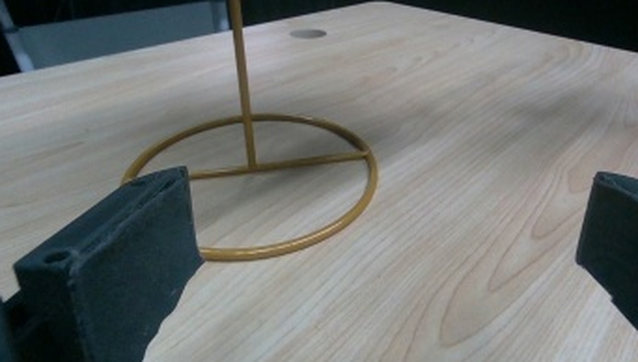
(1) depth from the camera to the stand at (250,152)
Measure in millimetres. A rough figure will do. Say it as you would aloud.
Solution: two hundred fifty-nine millimetres
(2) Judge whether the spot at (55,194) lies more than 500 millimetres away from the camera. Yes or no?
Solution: no
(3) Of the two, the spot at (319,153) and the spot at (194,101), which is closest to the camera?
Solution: the spot at (319,153)
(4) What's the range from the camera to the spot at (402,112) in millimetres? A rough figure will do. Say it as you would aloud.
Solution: three hundred forty millimetres
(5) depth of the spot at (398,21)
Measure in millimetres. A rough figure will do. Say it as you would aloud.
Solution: six hundred seven millimetres
